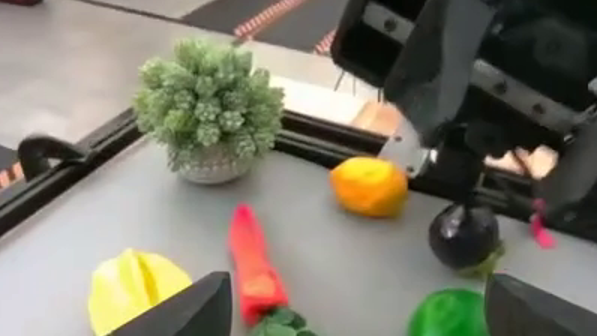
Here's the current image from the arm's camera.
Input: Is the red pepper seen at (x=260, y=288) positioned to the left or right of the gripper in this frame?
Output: For the red pepper seen at (x=260, y=288), it's left.
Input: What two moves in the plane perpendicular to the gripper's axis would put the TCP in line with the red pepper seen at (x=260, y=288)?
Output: The in-plane displacement from the gripper axis to the red pepper seen at (x=260, y=288) amounts to 5.4 cm to the left and 12.9 cm down.
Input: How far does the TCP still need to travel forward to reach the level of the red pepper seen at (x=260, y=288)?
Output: The red pepper seen at (x=260, y=288) is 23.3 cm ahead.
